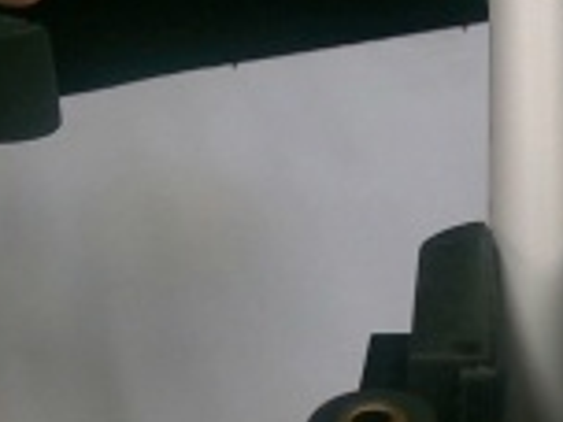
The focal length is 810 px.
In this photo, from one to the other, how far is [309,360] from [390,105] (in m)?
0.158

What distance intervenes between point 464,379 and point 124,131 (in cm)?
35.4

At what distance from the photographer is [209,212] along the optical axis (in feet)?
1.186

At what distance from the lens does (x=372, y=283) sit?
324mm

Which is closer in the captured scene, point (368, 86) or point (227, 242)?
point (227, 242)

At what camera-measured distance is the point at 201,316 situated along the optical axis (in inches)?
12.62

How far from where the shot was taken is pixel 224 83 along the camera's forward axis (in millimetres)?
429

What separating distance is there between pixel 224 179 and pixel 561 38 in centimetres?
29.2

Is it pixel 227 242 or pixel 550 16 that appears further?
pixel 227 242

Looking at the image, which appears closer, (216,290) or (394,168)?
(216,290)

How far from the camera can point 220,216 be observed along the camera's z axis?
1.180 feet

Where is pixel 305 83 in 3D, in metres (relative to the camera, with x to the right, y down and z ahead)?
(0.014, -0.066, 0.424)

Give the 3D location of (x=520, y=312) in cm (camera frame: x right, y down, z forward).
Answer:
(2.7, 1.1, 8.7)

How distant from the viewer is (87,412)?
0.969ft

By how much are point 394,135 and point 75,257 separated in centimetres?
15.2

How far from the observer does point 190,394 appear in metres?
0.296

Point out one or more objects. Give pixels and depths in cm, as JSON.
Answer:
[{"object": "pen", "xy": [538, 146], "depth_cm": 8.7}]

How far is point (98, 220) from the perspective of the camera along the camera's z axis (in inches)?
14.32
